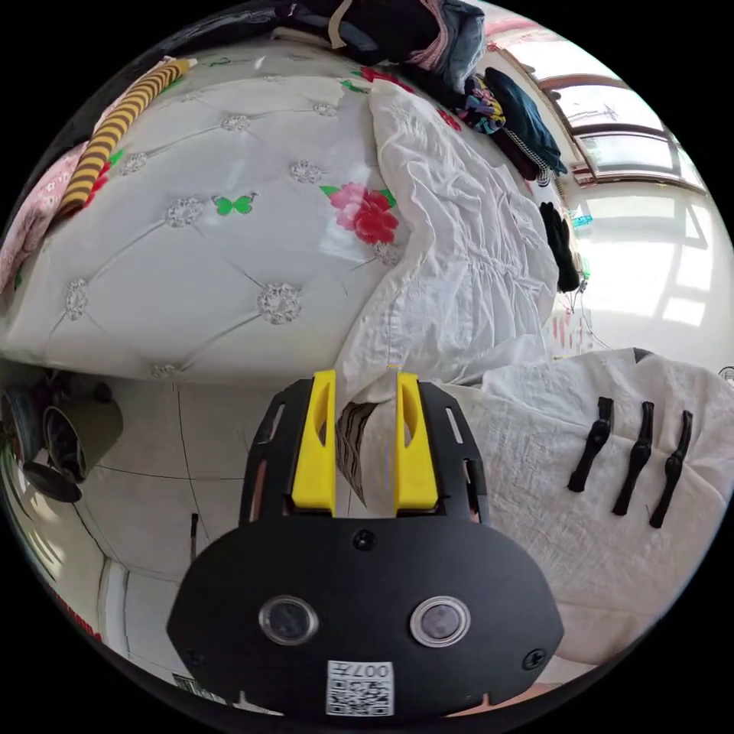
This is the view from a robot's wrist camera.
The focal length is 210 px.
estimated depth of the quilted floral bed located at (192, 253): 10.4 cm
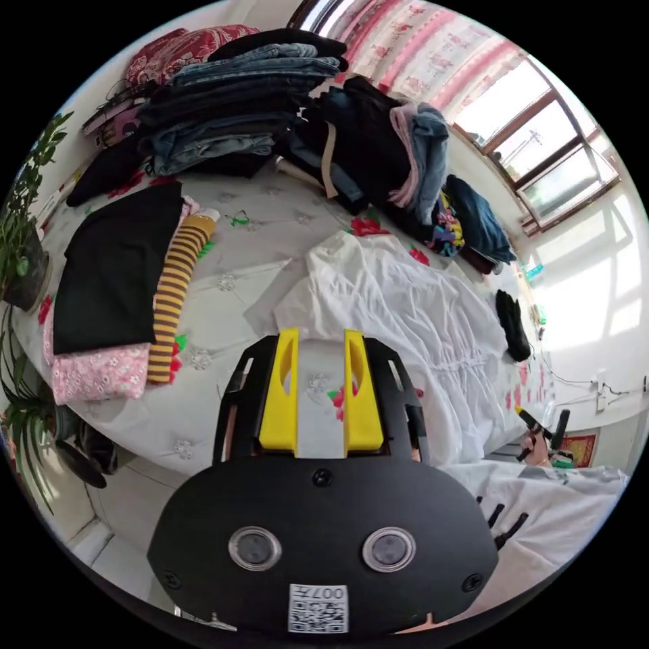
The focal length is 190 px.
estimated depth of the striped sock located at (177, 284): 21.1 cm
